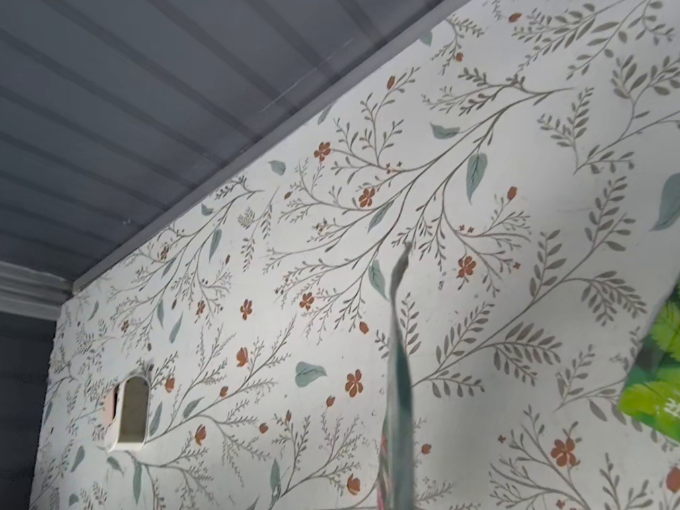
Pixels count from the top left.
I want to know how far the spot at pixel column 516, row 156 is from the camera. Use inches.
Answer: 11.0 in
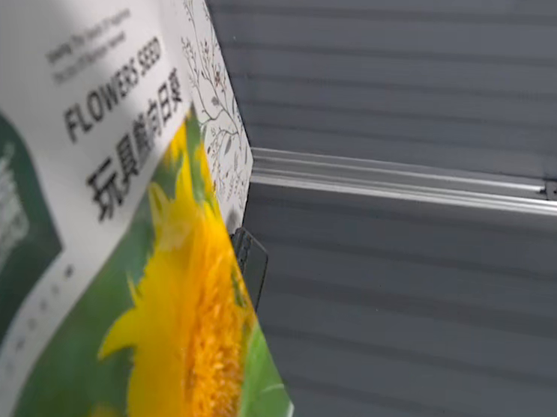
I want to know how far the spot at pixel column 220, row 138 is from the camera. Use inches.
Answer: 21.3 in
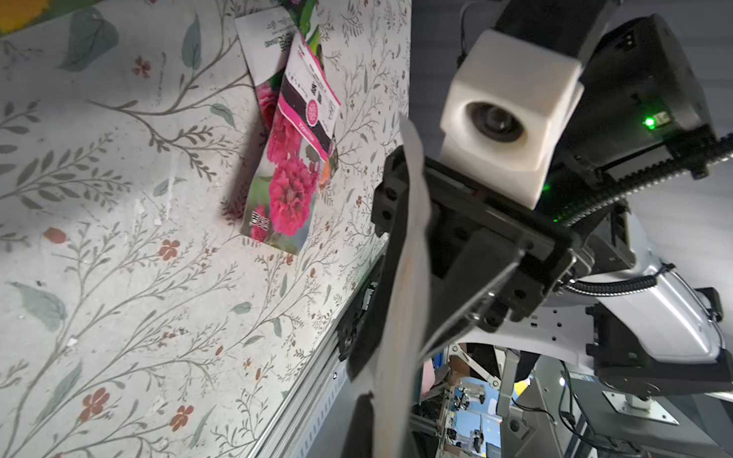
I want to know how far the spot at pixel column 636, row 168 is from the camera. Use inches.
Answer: 6.6 in
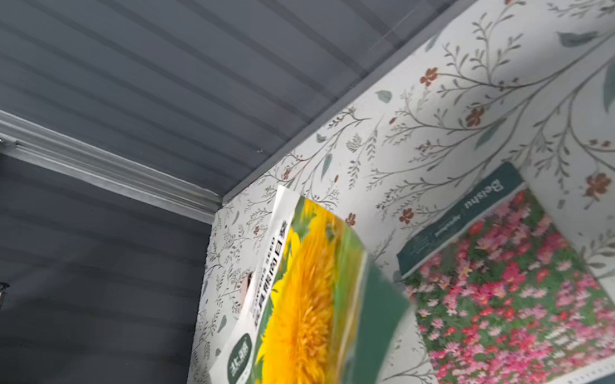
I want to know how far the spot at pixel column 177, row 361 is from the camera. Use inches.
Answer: 25.5 in
